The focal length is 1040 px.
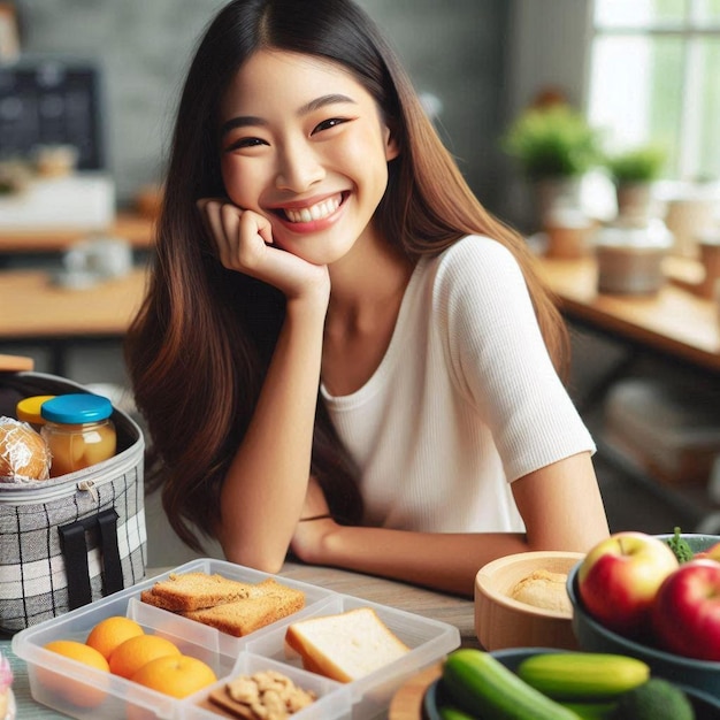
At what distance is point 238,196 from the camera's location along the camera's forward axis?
125 cm

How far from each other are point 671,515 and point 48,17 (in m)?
3.56

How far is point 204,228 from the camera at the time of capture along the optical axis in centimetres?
132

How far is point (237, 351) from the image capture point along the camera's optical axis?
136 cm

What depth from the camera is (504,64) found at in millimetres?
5039

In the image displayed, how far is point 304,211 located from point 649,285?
1.77 m

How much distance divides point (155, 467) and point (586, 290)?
5.69 feet

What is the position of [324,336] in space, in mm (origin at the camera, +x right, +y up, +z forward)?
(-50, 34, 1479)

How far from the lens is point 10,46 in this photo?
4699 mm

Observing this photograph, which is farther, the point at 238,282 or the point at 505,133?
the point at 505,133

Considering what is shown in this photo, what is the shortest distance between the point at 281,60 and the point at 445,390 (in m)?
0.46

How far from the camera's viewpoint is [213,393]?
1313 millimetres

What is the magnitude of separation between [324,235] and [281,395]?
0.20 meters

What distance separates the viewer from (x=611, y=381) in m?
3.52

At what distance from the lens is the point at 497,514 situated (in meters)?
1.40

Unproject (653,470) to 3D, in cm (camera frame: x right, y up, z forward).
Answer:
(80, -30, 284)

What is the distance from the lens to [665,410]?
113 inches

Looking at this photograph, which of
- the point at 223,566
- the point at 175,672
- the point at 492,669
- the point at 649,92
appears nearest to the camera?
the point at 492,669

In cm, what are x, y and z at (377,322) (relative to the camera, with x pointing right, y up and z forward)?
(2, 5, 142)

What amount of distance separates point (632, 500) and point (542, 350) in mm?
2279

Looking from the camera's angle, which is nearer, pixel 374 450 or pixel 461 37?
pixel 374 450

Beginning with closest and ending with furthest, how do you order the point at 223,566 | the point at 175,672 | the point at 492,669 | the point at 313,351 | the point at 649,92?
the point at 492,669
the point at 175,672
the point at 223,566
the point at 313,351
the point at 649,92

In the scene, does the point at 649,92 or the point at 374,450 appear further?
the point at 649,92
